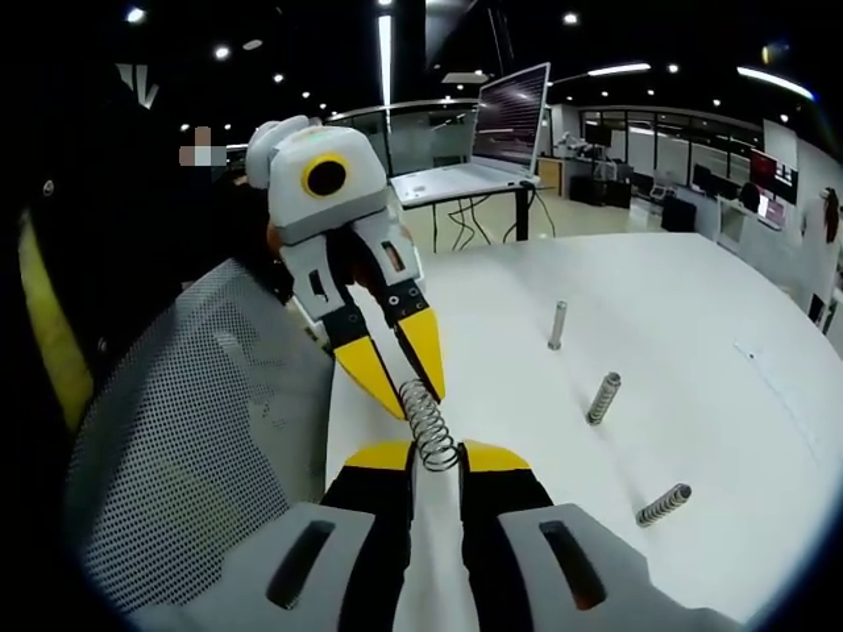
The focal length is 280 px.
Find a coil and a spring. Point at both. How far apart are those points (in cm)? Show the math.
Coil: pixel (610, 385), depth ≈ 18.6 cm
Spring: pixel (435, 441), depth ≈ 11.8 cm
Gap in the image plane ≈ 14.1 cm
Depth gap = 18.6 - 11.8 = 6.8 cm
Total distance = √(gap in the image plane² + depth gap²) = √(14.1² + 6.8²) = 15.7 cm
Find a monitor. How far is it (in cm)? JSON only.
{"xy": [510, 108], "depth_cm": 45.1}
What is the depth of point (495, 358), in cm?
30.2
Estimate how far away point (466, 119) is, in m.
4.67
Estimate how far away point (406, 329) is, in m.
0.15
